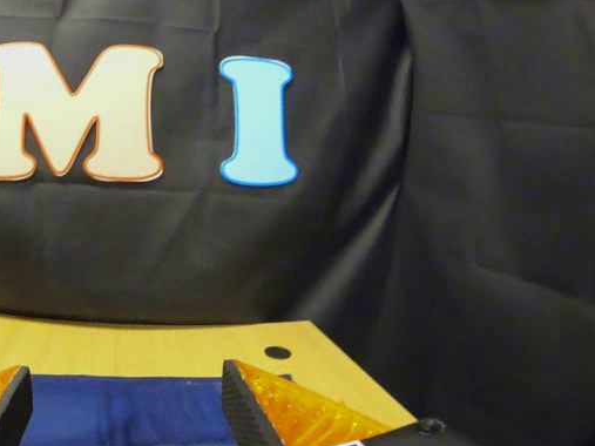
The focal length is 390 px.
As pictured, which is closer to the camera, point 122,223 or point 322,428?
point 322,428

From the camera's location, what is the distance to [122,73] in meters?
0.538

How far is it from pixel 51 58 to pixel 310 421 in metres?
0.663

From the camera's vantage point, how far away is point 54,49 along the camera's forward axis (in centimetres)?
47.6

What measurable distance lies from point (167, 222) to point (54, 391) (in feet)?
1.239

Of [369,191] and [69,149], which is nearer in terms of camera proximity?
[69,149]

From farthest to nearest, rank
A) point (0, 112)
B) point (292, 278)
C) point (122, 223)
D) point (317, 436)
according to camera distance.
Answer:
point (292, 278), point (122, 223), point (0, 112), point (317, 436)

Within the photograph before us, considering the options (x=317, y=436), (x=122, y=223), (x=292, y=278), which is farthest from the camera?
(x=292, y=278)

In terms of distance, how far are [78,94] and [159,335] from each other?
50.8cm

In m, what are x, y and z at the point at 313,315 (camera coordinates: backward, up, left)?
(-0.880, -0.242, -0.052)

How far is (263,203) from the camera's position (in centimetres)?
73.3

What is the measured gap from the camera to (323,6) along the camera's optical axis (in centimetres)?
83.0

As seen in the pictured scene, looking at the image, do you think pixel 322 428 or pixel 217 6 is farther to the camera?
pixel 217 6

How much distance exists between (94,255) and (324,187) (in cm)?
49.8

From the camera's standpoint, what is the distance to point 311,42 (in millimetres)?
801

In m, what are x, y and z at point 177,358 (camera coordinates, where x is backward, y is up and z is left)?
(-0.565, -0.258, 0.179)

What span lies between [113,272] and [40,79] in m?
0.412

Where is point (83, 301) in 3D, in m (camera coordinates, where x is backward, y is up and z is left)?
(-0.593, -0.172, 0.378)

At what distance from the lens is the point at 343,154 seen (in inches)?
33.13

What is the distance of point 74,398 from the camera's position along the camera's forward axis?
0.384 meters

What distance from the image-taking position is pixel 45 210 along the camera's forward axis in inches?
20.30

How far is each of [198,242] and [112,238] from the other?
0.161 m

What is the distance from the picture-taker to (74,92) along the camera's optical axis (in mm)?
500
